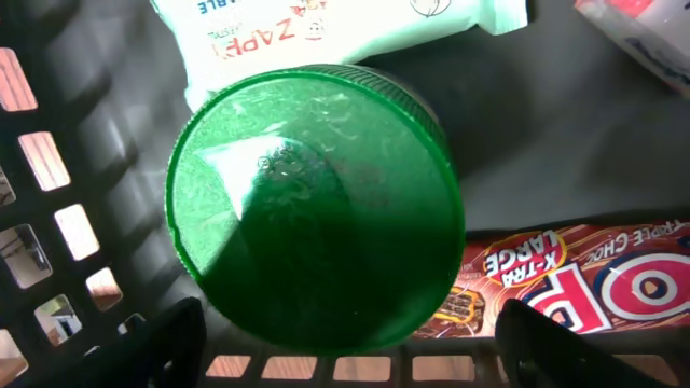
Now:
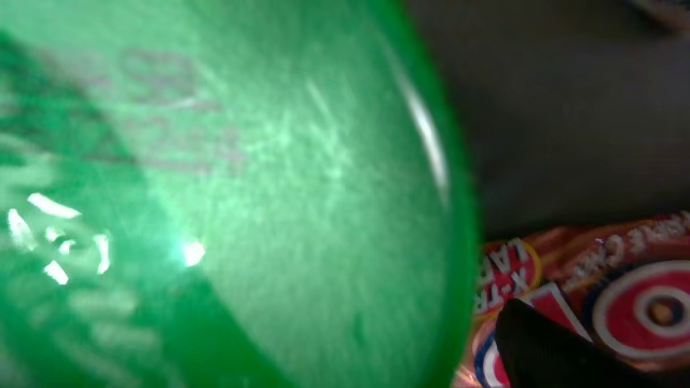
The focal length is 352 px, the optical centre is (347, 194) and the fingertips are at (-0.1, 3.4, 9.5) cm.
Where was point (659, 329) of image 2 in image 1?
[648, 300]
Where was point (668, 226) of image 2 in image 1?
[664, 230]
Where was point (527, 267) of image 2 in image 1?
[557, 251]
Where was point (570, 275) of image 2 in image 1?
[588, 259]
